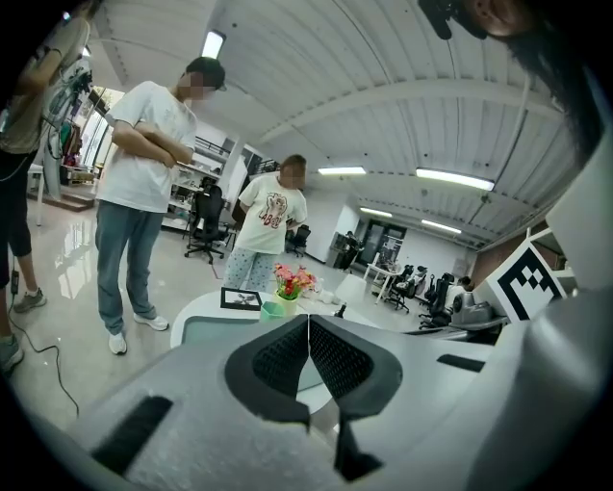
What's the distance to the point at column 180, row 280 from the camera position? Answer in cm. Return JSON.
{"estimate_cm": 128.6}

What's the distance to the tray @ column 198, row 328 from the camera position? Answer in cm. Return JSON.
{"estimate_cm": 28.5}

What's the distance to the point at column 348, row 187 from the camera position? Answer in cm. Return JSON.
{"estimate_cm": 454.5}

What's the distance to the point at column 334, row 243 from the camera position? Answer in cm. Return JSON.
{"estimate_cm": 506.9}

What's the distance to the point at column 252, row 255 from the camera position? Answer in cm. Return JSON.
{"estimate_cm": 109.3}

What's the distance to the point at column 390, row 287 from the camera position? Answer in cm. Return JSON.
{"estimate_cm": 359.3}

